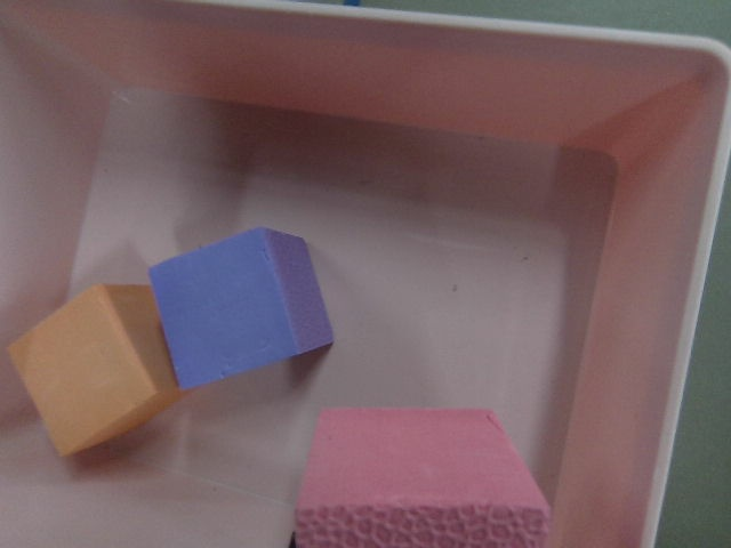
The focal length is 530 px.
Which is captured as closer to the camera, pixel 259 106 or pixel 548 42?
pixel 548 42

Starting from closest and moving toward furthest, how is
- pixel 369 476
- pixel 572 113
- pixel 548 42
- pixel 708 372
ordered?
pixel 369 476 → pixel 548 42 → pixel 572 113 → pixel 708 372

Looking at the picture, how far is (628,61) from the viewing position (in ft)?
0.626

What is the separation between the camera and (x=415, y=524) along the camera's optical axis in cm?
12.0

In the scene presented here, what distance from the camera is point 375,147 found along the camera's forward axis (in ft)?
0.989

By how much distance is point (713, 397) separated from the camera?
0.268m

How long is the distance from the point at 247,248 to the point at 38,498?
6.60 inches

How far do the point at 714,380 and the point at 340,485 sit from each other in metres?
0.232

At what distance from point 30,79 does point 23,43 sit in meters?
0.017

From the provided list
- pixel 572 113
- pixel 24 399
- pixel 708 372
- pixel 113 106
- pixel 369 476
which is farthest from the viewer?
pixel 113 106

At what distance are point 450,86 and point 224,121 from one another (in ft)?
0.487

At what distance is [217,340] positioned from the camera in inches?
9.84

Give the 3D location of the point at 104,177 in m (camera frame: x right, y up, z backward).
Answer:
(-0.165, 0.060, -0.332)

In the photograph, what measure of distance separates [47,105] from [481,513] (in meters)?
0.301

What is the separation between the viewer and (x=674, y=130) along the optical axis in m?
0.212

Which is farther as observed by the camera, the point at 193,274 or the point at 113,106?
the point at 113,106

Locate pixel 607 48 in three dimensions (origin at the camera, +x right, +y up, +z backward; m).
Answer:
(0.085, 0.079, -0.186)

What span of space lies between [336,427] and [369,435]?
0.011 metres

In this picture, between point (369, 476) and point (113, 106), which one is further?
point (113, 106)

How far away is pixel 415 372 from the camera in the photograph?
11.54 inches

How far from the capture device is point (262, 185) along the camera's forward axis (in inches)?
12.48

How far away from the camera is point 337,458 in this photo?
13.8 centimetres

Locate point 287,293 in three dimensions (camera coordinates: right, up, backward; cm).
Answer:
(-3.7, -1.0, -25.0)
